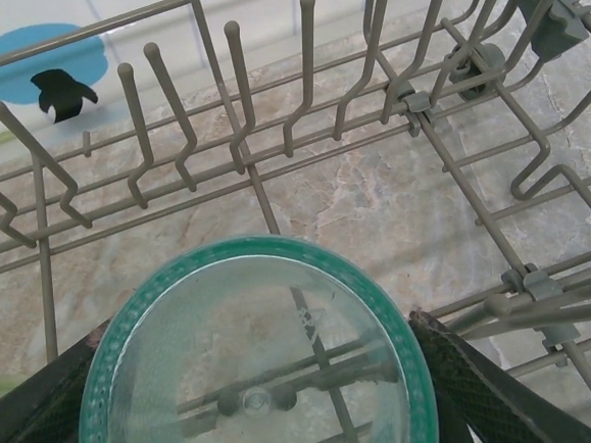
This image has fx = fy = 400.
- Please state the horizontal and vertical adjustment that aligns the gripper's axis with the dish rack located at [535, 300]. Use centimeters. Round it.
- 10cm to the right, 3cm down
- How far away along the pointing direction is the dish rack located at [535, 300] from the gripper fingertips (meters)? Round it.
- 0.05m
